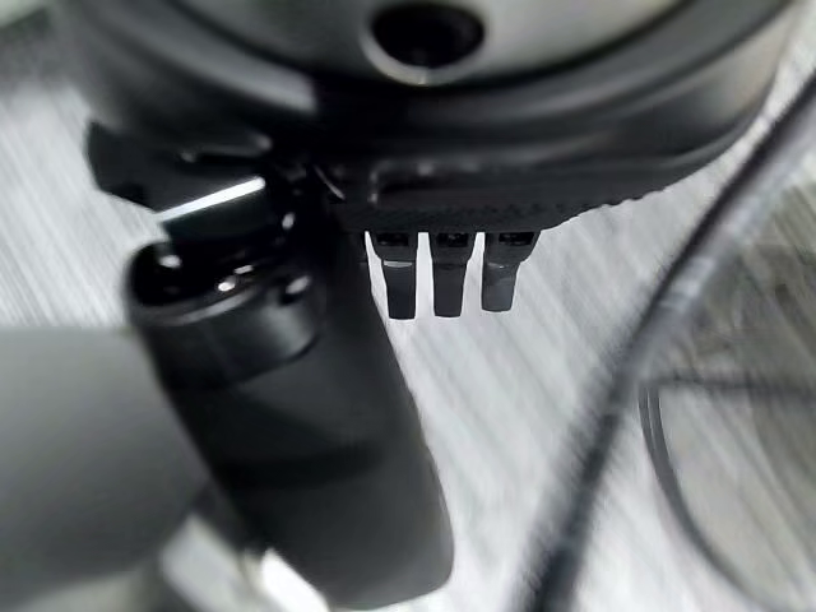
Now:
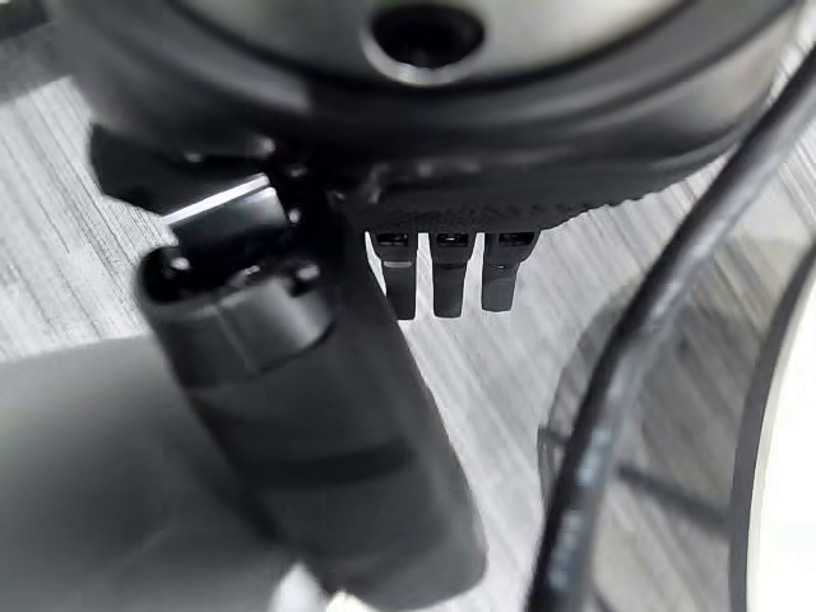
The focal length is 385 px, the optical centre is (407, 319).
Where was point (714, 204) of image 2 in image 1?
on the gripper
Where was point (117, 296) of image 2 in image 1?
hidden
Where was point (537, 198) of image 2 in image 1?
on the gripper
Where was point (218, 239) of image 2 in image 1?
on the gripper
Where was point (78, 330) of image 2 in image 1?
hidden
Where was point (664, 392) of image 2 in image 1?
[765, 337]
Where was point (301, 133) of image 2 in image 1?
on the gripper
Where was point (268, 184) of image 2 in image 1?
moved
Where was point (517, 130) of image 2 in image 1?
on the gripper
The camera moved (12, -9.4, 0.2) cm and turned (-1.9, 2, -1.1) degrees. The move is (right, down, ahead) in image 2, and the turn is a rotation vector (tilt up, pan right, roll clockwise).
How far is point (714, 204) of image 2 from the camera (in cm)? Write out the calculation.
Match in image 1: it moves with the camera, so can't triangulate
Estimated depth ≈ 5.8 cm
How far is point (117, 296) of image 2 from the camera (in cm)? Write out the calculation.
Match in image 1: hidden, so can't triangulate
Estimated depth ≈ 55.2 cm
